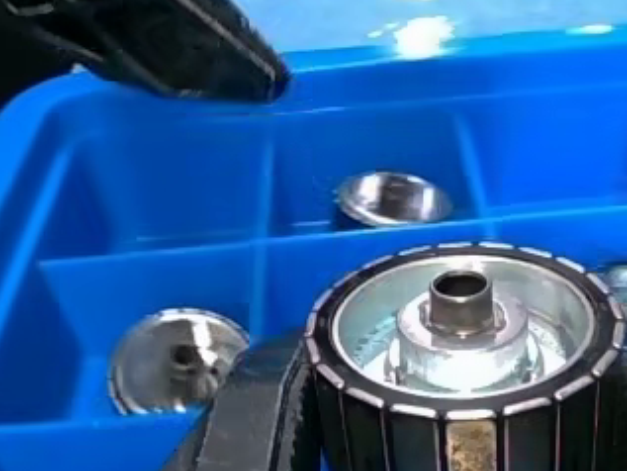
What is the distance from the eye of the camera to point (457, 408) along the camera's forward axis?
0.074m

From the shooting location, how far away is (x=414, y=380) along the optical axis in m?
0.082

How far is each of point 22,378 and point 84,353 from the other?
2.8cm

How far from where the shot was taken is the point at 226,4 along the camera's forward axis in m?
0.101

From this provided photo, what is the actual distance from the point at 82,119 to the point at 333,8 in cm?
21.3

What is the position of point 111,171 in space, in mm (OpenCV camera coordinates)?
(-55, -17, 218)

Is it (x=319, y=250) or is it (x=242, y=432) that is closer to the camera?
(x=242, y=432)

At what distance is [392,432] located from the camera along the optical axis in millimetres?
77

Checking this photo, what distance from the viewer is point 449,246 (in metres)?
0.101

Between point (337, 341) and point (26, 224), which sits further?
point (26, 224)

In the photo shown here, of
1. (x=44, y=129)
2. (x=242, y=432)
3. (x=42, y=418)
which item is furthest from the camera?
(x=44, y=129)

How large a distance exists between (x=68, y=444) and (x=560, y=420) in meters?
0.103

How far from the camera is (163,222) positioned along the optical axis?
0.227 metres

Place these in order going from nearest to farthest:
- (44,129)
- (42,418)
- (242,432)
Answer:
1. (242,432)
2. (42,418)
3. (44,129)

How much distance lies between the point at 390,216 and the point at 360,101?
0.033 metres

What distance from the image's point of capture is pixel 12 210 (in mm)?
187

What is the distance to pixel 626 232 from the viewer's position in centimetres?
18.2

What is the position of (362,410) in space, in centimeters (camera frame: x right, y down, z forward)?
(0.5, 1.8, 7.9)

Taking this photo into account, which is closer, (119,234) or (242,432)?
(242,432)

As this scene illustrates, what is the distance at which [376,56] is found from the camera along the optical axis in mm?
209

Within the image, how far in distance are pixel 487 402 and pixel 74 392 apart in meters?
0.139

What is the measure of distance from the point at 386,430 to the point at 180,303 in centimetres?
11.9

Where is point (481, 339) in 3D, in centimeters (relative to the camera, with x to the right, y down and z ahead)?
(1.8, 1.1, 8.2)
